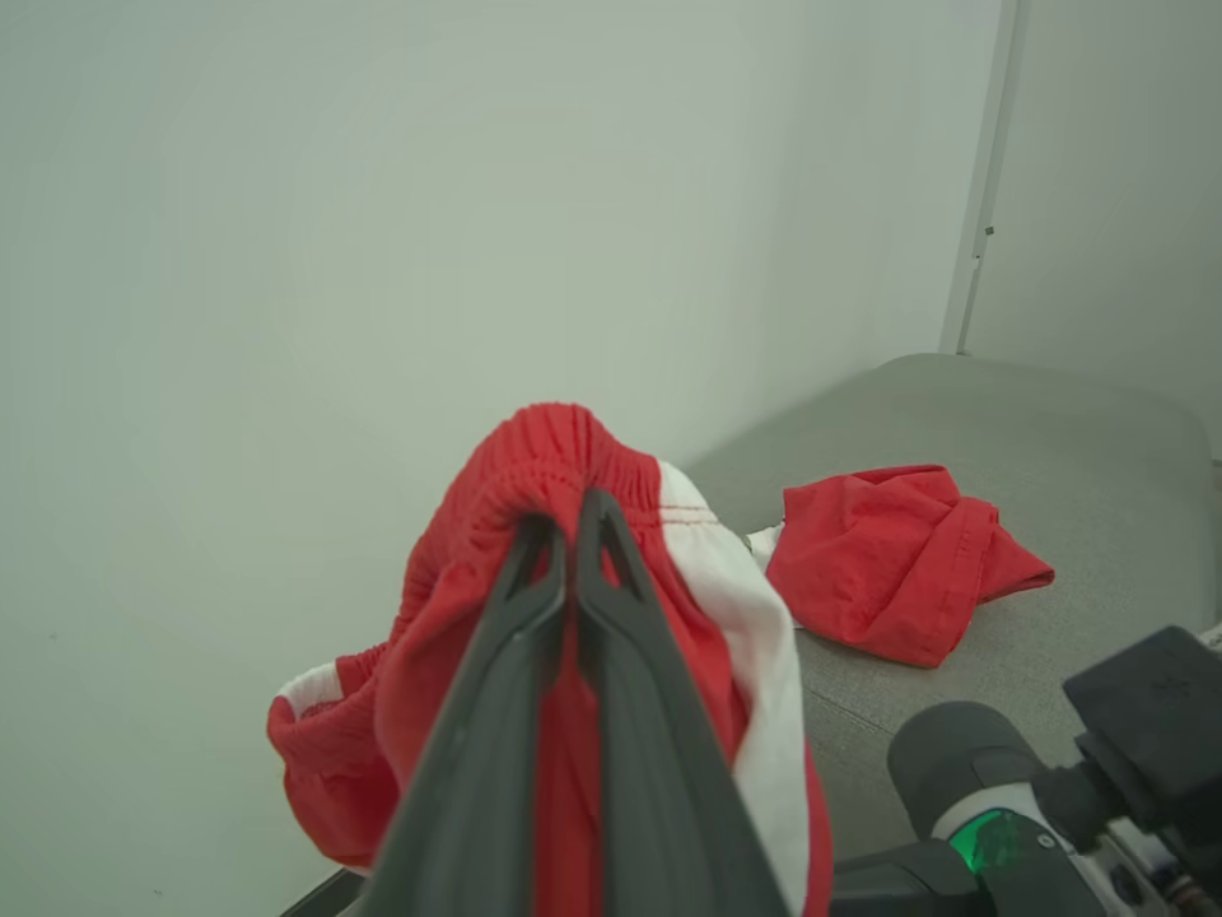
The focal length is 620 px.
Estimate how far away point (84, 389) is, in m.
0.37
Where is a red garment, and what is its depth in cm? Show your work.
Position in the image: (898, 552)
Edges: (838, 476), (959, 641)
Apparent span = √((959 − 838)² + (641 − 476)²) = 205 px
Real span ≈ 15.5 cm
Distance = focal length × real span / apparent span = 620 × 15.5 / 205 = 46.9 cm
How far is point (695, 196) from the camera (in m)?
0.72
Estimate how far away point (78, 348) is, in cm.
35.7
